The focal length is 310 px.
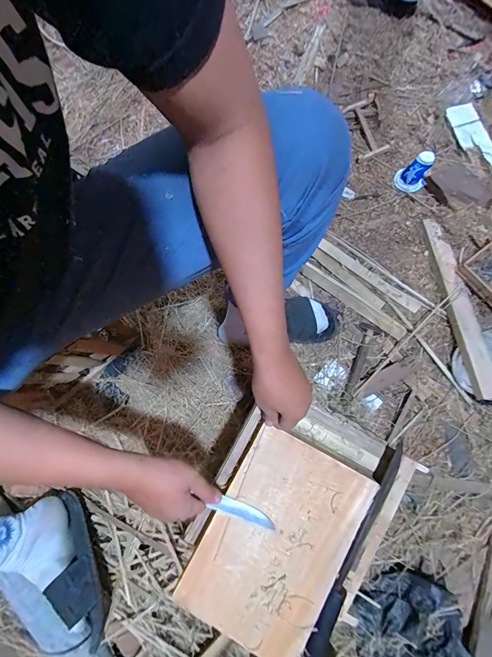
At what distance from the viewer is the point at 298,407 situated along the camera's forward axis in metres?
0.42

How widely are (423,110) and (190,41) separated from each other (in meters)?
0.96

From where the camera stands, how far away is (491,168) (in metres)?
0.83

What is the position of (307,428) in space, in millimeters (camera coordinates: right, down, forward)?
(101, 163, 515)

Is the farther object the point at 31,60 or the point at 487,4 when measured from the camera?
the point at 487,4

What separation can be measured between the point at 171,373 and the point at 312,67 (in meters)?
0.92

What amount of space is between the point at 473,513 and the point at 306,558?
50.2 cm

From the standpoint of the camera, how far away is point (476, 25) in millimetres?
860

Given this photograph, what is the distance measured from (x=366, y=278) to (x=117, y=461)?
700 millimetres

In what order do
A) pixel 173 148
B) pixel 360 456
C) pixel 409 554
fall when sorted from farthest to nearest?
pixel 409 554 → pixel 360 456 → pixel 173 148

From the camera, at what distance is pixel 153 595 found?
2.097 ft

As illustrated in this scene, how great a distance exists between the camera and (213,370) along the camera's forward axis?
2.385ft

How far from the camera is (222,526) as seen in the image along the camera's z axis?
463 millimetres

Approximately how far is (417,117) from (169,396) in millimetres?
1017

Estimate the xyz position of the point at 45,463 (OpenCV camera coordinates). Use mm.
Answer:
(-225, 151, 353)

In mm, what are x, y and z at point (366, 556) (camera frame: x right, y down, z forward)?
(189, 357, 493)

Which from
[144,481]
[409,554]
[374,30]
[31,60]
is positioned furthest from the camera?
[374,30]

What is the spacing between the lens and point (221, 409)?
2.295 ft

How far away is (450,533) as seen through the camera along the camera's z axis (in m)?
0.69

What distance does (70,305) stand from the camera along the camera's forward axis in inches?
15.24

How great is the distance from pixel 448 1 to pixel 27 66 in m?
1.35

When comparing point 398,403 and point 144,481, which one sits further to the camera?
point 398,403

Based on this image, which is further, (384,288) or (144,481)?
(384,288)
